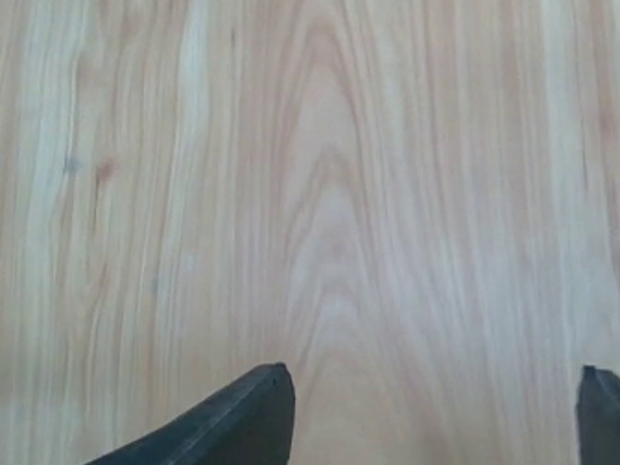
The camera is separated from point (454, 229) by 22.3 cm.
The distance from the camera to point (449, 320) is 21.7 cm.
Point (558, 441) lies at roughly 19.7 cm from the camera.
